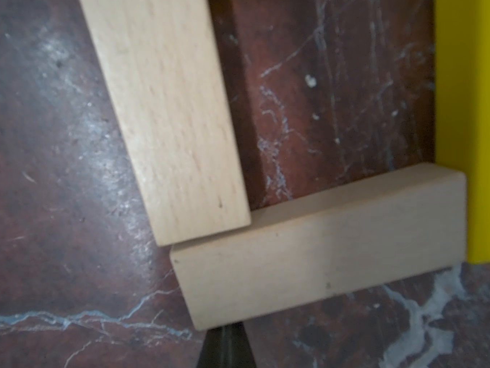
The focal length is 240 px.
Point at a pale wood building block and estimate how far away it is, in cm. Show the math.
Location: (380, 230)
Endpoints: (180, 285), (465, 206)
Size in pixels = √((465 - 180)² + (285 - 206)²) = 296 px
Real size ≈ 8.9 cm
Depth = focal length × real size / size in pixels = 240 × 8.9 / 296 = 7.2 cm
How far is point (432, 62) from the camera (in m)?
0.07
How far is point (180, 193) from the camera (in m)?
0.07
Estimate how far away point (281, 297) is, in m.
0.08
